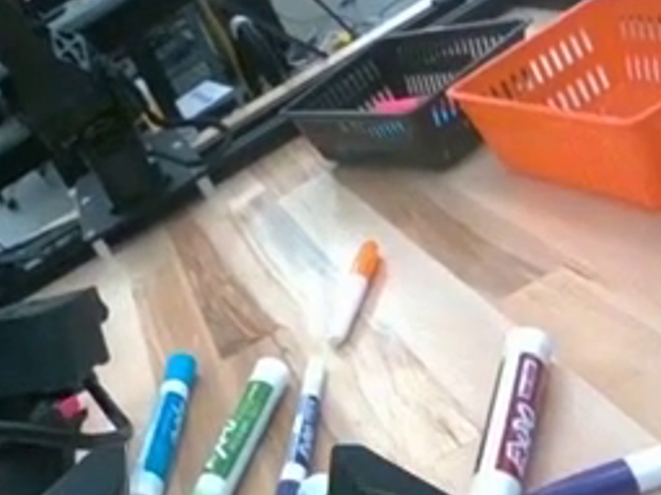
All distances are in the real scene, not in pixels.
Length of the straight line joining the spot at x=102, y=239 and the spot at x=618, y=94? A rough figure will do. Say it as you would aloud.
Forty-one centimetres
How far from the camera would you say the spot at x=283, y=312 is? A rough figure will do. Say it as you would aloud.
Fifty centimetres
please estimate depth for the spot at x=452, y=130
A rough figure will do. Say it as you would aloud.
Fifty-six centimetres
